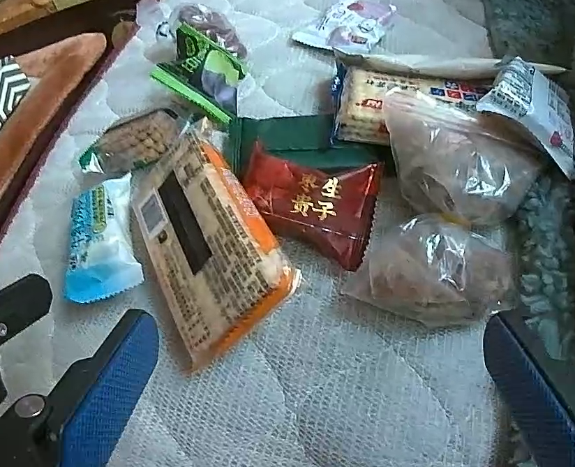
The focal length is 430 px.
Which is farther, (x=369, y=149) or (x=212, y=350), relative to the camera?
(x=369, y=149)

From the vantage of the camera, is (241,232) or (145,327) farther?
(241,232)

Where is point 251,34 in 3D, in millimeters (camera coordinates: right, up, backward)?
(-33, 170, -341)

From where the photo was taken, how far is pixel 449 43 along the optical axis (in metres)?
0.306

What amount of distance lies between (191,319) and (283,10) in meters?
0.303

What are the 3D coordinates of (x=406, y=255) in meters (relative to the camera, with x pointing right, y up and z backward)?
(0.050, -0.010, -0.178)

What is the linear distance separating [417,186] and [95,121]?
0.870 ft

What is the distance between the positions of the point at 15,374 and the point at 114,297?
0.281 feet

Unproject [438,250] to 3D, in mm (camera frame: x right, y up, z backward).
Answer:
(64, -8, -174)

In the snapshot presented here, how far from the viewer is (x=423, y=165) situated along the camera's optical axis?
194mm

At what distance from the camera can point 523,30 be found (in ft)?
0.967

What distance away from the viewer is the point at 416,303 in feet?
0.567

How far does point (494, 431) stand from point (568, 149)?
14.9 centimetres

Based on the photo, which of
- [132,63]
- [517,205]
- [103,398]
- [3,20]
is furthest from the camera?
[3,20]

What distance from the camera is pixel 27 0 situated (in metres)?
0.590

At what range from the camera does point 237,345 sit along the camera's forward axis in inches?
7.79

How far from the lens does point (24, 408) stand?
0.071m

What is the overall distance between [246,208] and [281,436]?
102 millimetres

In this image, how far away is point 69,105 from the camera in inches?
13.67

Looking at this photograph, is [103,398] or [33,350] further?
[33,350]

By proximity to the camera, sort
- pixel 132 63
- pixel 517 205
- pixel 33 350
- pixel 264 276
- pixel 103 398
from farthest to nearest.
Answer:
pixel 132 63 → pixel 33 350 → pixel 517 205 → pixel 264 276 → pixel 103 398

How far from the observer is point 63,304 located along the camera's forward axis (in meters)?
0.230

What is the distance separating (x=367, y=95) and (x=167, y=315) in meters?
0.161
